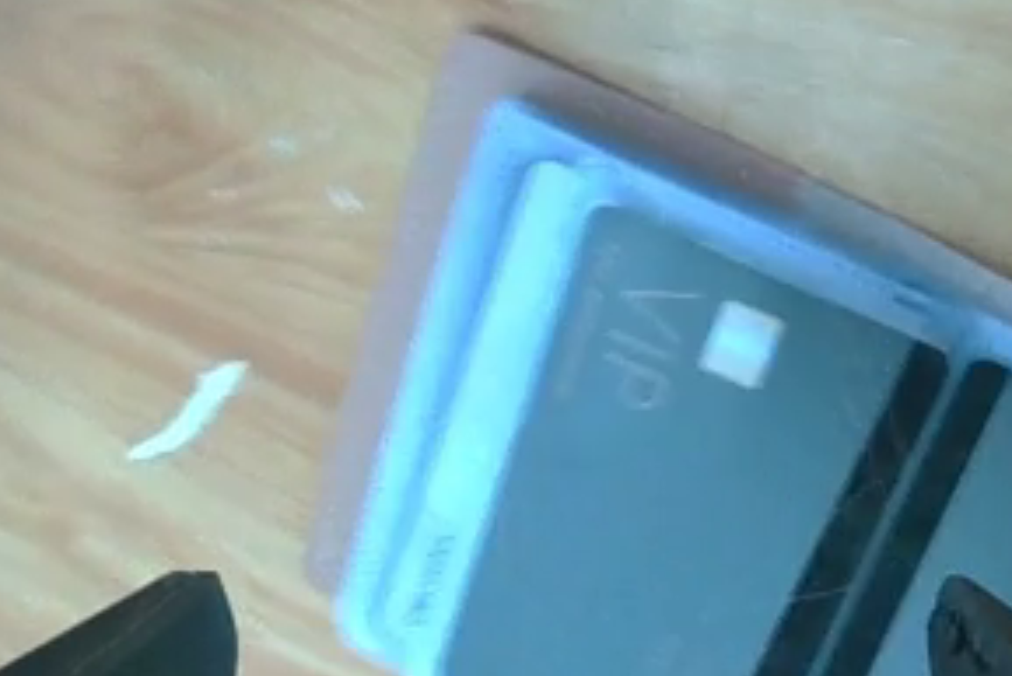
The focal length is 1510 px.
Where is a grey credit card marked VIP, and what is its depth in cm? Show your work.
Location: (716, 387)
Edges: (515, 440), (804, 573)
Size in pixels = √((804 - 515)² + (573 - 440)²) = 318 px
Actual size ≈ 4.7 cm
Depth = focal length × actual size / size in pixels = 1510 × 4.7 / 318 = 22.3 cm
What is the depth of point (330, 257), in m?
0.254
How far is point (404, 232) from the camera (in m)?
0.247
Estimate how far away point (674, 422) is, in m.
0.216
